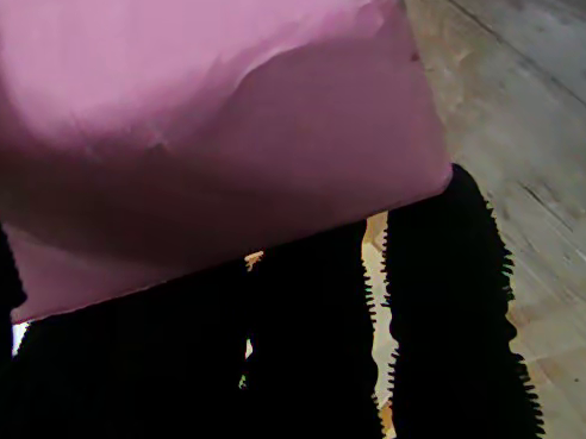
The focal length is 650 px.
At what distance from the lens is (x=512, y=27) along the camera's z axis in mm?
108

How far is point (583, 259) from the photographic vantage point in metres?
0.151

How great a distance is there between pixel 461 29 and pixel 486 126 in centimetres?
2.9

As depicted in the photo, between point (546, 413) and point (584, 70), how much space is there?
0.792ft

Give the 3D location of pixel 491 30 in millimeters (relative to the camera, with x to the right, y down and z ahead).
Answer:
(32, -32, 115)

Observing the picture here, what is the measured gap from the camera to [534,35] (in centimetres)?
10.4

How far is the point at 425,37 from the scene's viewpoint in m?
0.139

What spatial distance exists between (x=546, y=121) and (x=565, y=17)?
30 mm

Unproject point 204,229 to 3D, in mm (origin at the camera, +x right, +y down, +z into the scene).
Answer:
(-13, 1, 93)

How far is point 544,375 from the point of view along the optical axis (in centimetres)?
26.2

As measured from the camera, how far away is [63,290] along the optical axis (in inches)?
4.06

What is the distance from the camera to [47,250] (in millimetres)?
95

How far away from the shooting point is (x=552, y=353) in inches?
9.01
